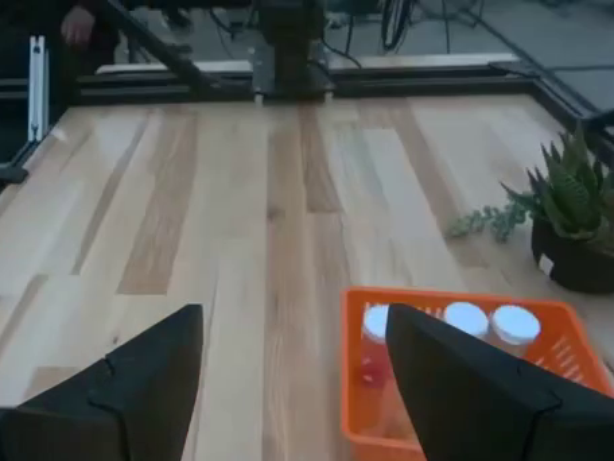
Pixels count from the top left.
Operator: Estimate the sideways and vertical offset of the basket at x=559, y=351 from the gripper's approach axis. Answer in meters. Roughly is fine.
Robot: It's 0.19 meters right and 0.11 meters down in the gripper's frame.
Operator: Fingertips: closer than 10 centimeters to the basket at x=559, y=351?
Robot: No
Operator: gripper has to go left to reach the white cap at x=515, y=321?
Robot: No
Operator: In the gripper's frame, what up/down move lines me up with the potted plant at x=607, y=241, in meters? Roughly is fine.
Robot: It's 0.05 meters down.
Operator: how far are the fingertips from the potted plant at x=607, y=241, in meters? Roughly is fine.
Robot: Roughly 0.33 meters.
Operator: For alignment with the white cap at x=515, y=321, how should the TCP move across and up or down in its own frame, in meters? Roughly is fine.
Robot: Go 0.15 meters right and 0.09 meters down.
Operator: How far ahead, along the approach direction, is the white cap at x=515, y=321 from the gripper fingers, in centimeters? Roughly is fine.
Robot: Something like 14 centimeters.
